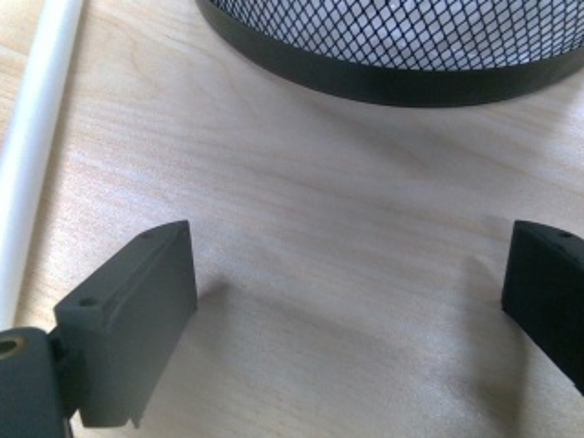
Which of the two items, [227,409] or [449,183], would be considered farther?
[449,183]

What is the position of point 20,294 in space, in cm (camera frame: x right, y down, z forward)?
(-7.2, 2.0, 11.0)

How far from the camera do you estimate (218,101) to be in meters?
0.14

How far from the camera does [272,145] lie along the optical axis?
0.13m

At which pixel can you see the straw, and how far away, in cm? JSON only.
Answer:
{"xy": [15, 172], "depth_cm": 12.8}

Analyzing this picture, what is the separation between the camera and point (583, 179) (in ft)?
0.39

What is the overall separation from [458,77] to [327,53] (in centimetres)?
4.2

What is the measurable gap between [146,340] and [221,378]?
0.03 meters

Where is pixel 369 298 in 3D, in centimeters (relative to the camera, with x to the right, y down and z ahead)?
(2.1, 2.1, 10.4)

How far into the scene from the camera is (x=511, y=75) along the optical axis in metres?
0.12

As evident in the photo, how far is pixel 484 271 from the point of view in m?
0.11

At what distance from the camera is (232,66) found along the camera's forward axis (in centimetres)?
14.8

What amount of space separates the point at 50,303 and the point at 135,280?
0.182ft

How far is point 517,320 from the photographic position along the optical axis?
9.5cm

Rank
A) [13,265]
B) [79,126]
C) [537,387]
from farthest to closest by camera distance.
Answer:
1. [79,126]
2. [13,265]
3. [537,387]

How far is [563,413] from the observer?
88 mm

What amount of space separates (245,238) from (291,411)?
0.154ft

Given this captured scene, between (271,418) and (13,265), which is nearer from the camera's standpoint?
(271,418)
